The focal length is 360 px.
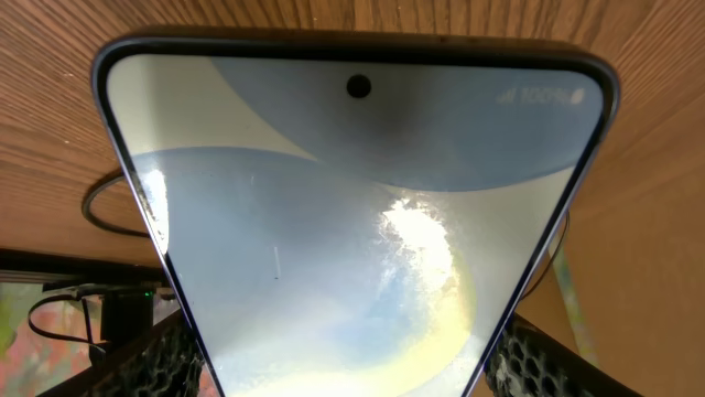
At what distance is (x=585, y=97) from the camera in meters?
0.05

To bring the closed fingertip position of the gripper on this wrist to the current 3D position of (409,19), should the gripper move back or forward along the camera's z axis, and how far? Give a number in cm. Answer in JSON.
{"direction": "forward", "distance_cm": 4.2}

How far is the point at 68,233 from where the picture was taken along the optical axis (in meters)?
0.31

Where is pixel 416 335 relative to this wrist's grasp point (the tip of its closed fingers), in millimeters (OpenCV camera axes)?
(16, -1, -11)

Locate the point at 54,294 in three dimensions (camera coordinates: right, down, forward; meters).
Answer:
(-0.356, 0.114, 0.422)

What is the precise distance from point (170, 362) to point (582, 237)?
873 mm

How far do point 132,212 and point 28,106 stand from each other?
14.8 centimetres

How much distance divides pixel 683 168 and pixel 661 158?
9.5cm

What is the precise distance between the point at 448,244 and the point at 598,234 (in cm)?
78.2

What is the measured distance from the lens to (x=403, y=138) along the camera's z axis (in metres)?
0.06

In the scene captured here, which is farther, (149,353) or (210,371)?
(210,371)

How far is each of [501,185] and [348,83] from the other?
3.3cm

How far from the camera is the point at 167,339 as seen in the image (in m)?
0.07

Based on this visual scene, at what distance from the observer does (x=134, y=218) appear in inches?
11.73

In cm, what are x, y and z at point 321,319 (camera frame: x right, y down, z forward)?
(-0.7, 2.7, 8.1)

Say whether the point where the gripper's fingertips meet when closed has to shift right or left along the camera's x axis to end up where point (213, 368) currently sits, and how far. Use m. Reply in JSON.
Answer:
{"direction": "left", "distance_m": 0.035}

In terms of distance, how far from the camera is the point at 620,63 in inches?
7.43

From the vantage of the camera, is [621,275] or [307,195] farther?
[621,275]

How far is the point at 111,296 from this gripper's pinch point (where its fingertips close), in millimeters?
474

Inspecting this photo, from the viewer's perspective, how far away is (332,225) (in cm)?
6.7

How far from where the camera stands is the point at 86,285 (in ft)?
1.34

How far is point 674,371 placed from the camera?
0.57m

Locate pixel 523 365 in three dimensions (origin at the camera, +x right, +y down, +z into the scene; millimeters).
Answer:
(37, 36, 78)

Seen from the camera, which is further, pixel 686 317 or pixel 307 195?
pixel 686 317

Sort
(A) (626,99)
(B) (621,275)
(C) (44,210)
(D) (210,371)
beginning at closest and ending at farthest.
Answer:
(D) (210,371) → (A) (626,99) → (C) (44,210) → (B) (621,275)

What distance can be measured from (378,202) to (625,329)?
2.772ft

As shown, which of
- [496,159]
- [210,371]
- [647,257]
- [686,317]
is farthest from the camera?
[647,257]
